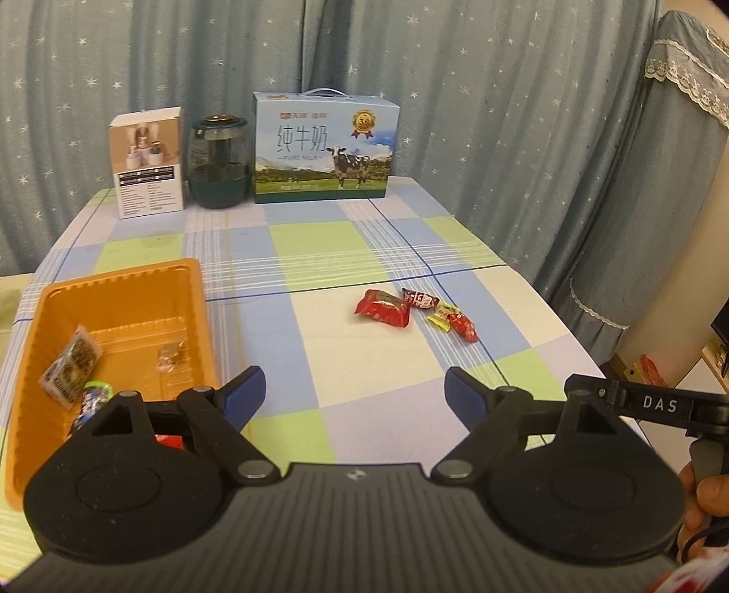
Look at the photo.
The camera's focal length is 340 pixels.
| object width the dark red candy located at <381, 305> (metres) | 0.035 |
| object length the dark red candy located at <381, 305> (metres) | 0.061 |
| the small white box located at <145, 138> / the orange tray located at <135, 309> distance (metres) | 0.327 |
